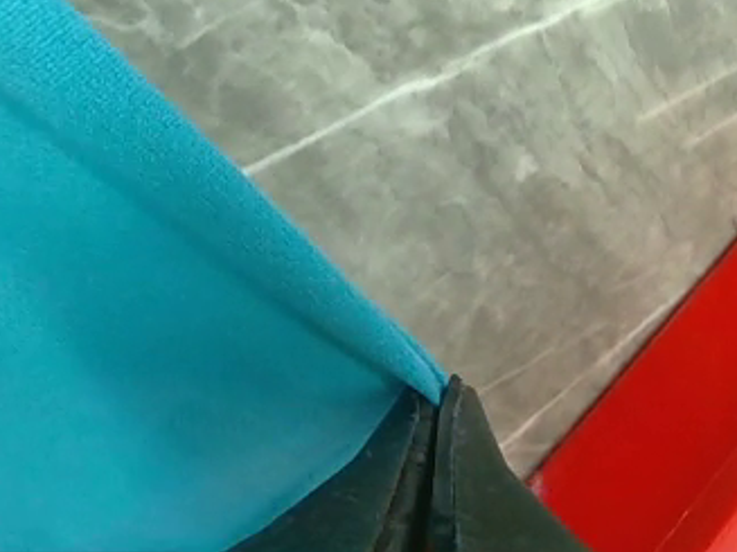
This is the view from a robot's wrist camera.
Depth to the surface at [145, 66], please. [cm]
~19.0 cm

Please report the distance between the lens and the surface at [172, 494]. [cm]
~20.0 cm

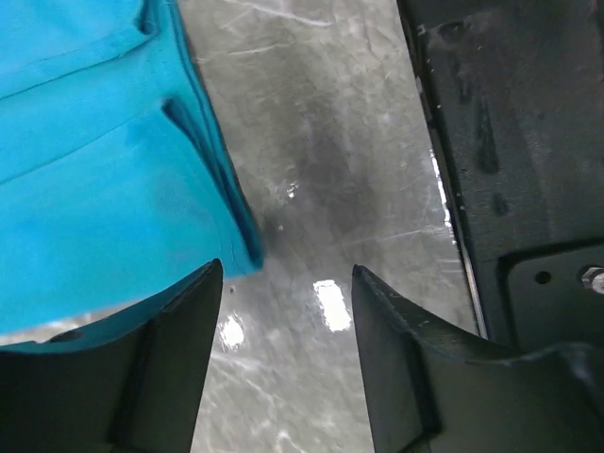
Depth to the surface at [271, 208], please. [cm]
~19.0 cm

Please report the distance between the lens and the surface at [530, 342]. [cm]
~17.2 cm

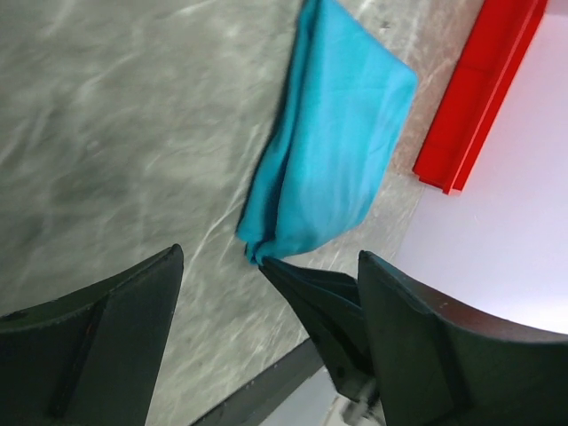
Depth to the surface at [48, 144], please. [cm]
~13.6 cm

Please report the distance between the lens and the surface at [74, 73]. [cm]
~13.4 cm

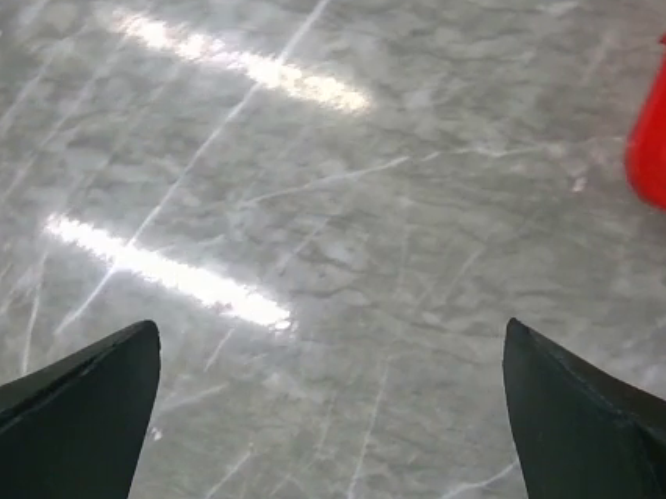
Depth to the surface at [443, 204], please. [cm]
~30.6 cm

Please report the distance between the lens and the surface at [369, 409]. [cm]
~32.0 cm

